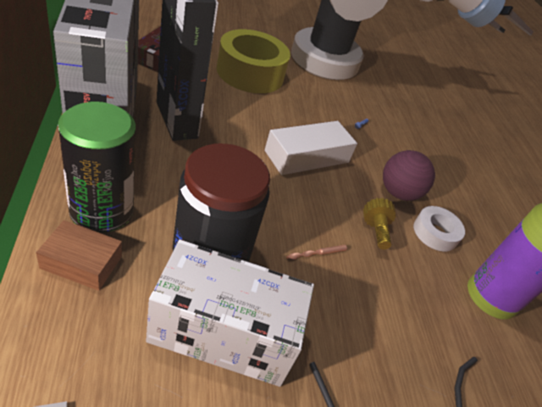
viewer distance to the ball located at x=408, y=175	587 millimetres
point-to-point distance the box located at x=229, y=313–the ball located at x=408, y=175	321 millimetres
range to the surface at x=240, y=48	773 millimetres
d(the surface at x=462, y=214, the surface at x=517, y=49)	691 millimetres
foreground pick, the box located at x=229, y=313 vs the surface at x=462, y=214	the box located at x=229, y=313
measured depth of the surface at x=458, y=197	665 millimetres
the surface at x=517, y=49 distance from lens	1118 millimetres
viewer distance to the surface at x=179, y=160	590 millimetres
